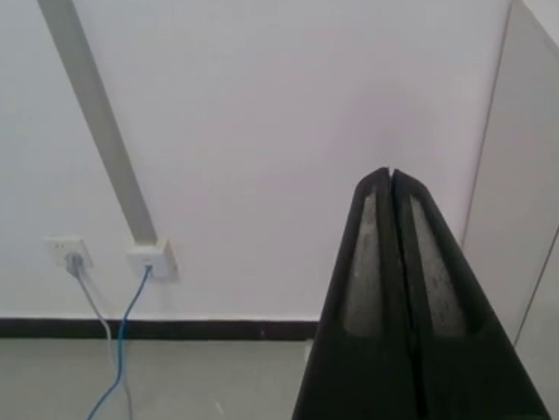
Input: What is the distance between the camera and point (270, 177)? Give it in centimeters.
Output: about 70.6 centimeters
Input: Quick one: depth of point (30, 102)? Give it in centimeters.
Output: about 66.6 centimeters
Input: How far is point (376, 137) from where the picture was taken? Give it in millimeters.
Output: about 648 millimeters
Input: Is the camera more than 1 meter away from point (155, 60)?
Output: no
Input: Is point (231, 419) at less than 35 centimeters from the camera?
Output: no
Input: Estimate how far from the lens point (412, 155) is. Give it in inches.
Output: about 25.9 inches
